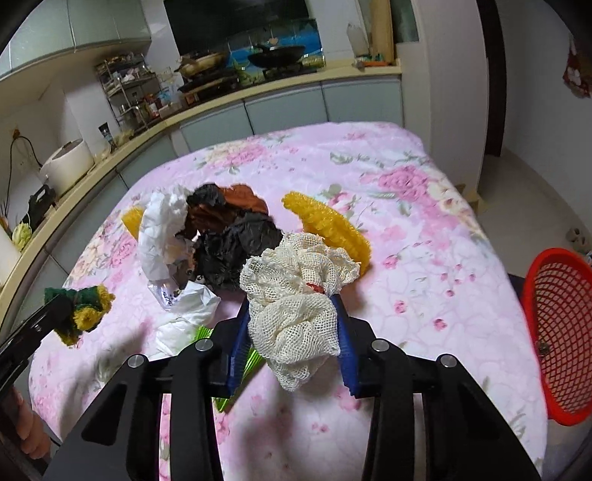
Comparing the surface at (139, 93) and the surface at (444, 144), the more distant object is the surface at (139, 93).
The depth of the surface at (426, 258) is 16.8 centimetres.
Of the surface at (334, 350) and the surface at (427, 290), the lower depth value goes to the surface at (334, 350).
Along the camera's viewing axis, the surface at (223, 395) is 6.1 centimetres out.
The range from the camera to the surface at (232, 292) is 19.2 centimetres.
